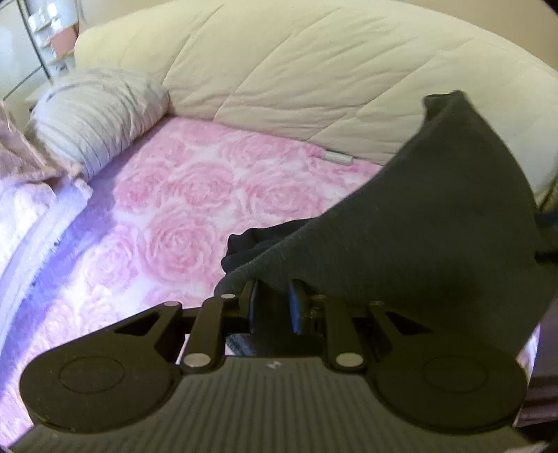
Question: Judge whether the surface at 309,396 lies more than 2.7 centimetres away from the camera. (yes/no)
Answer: Yes.

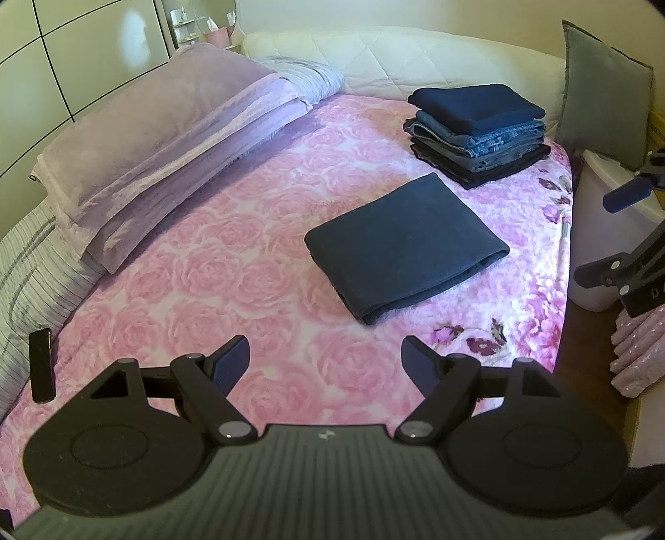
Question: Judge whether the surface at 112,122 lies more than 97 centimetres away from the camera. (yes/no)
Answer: No.

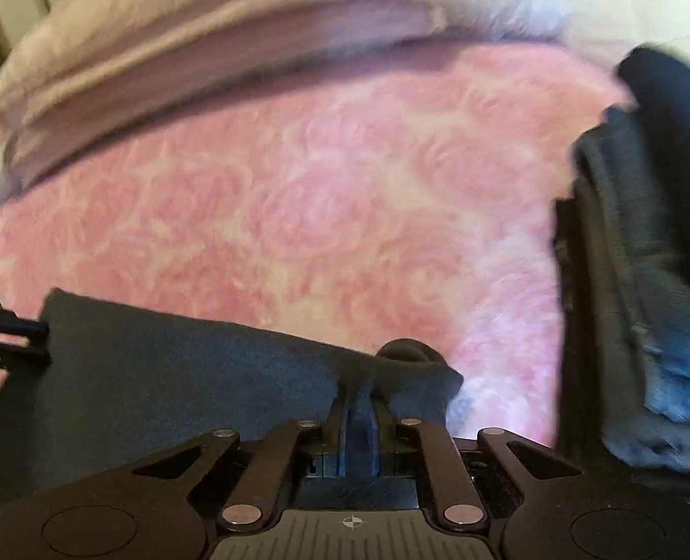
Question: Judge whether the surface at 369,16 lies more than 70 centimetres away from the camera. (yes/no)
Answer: No.

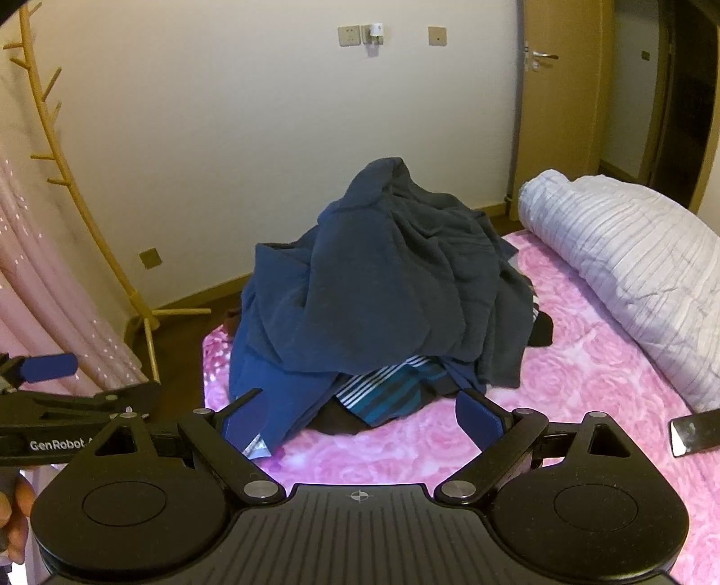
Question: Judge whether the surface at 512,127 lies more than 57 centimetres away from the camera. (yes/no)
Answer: Yes.

